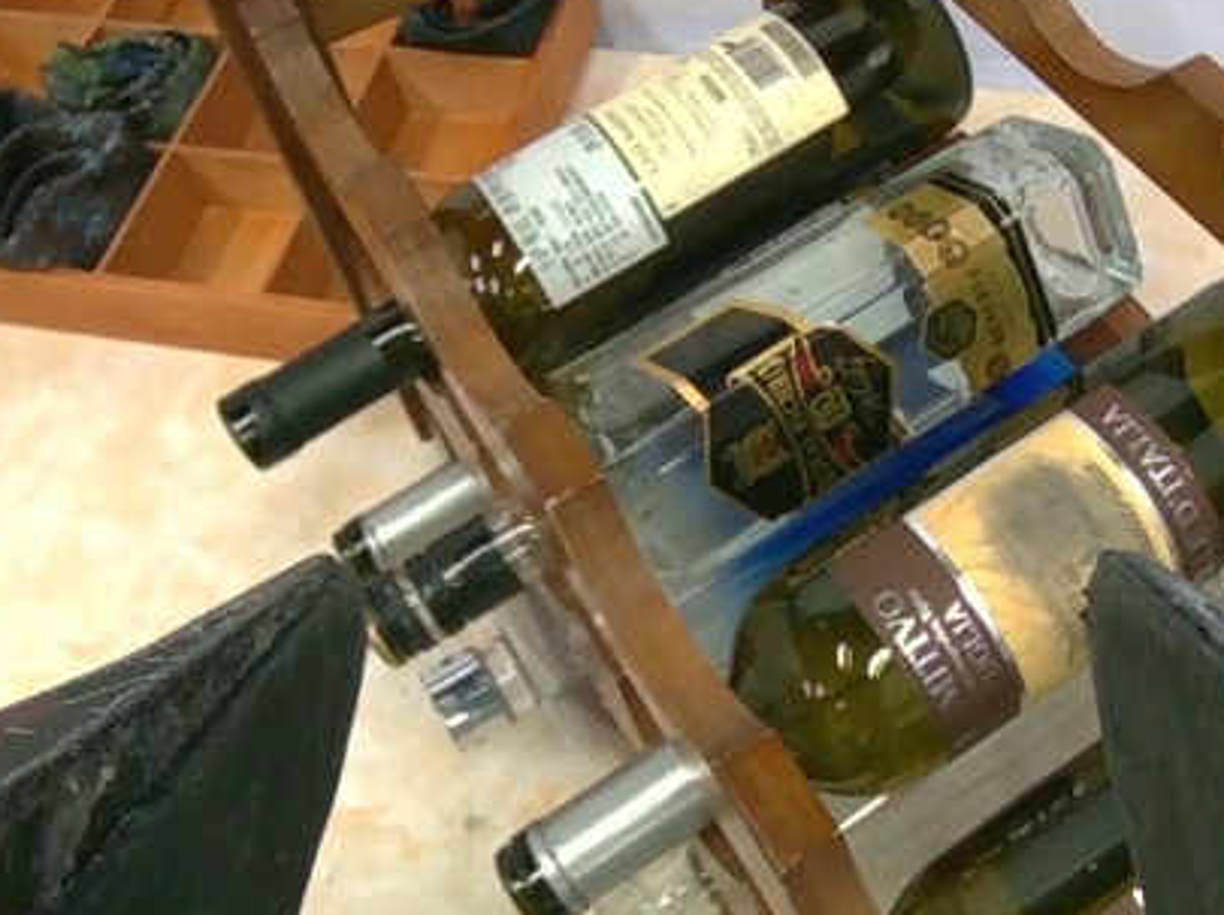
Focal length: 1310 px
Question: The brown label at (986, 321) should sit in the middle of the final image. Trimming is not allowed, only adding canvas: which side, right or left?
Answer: right

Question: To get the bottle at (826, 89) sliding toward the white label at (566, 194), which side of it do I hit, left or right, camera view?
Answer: right

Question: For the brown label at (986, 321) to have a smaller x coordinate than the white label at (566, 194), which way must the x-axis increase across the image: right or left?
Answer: left

